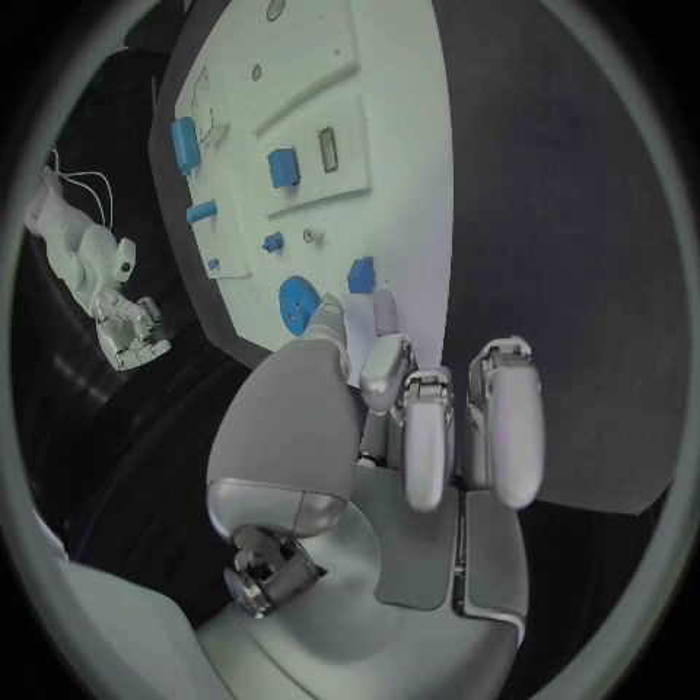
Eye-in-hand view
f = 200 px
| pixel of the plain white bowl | No plain white bowl visible |
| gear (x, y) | x=298, y=306 |
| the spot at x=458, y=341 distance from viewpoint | 14.7 centimetres |
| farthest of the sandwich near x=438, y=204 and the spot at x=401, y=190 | Not in the image |
